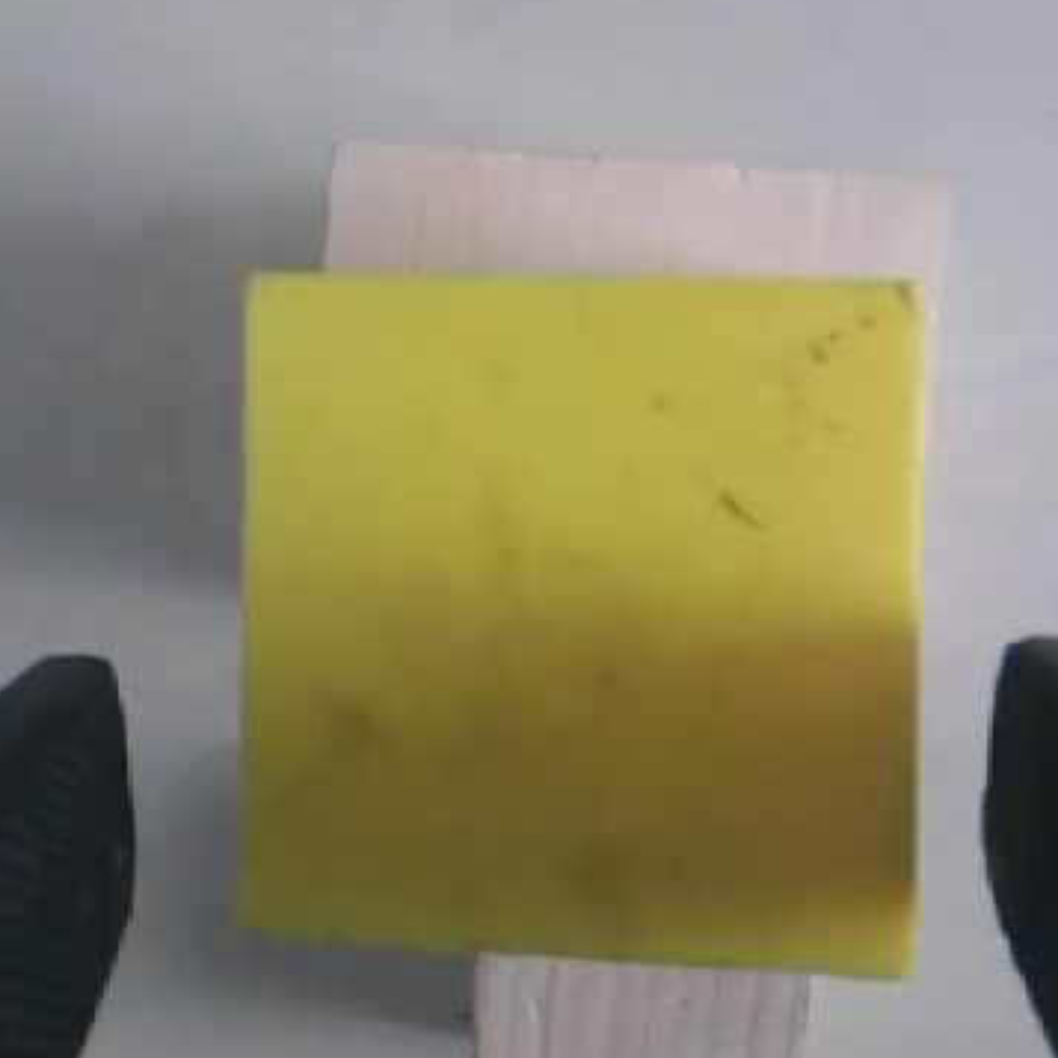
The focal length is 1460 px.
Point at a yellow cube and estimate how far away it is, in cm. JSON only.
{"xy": [582, 582], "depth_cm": 12.4}
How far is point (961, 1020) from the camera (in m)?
0.078
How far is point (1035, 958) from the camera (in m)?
0.073
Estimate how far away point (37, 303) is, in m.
0.275
